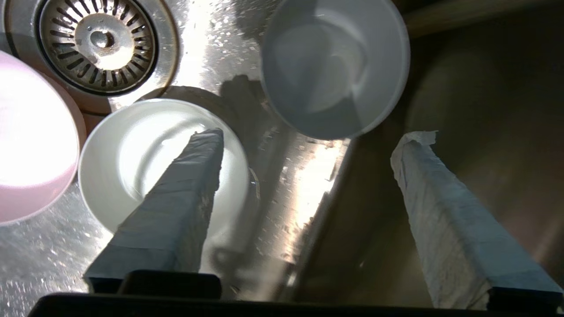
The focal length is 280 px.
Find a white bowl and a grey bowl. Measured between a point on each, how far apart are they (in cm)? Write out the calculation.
White bowl: at (132, 154), depth ≈ 24.8 cm
Grey bowl: at (335, 66), depth ≈ 27.1 cm
Gap in the image plane ≈ 20.1 cm
Depth gap = 27.1 - 24.8 = 2.3 cm
Straight-line distance = √(gap in the image plane² + depth gap²) = √(20.1² + 2.3²) = 20.2 cm
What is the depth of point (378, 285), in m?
0.222
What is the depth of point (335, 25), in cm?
26.2
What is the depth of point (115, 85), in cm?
23.2
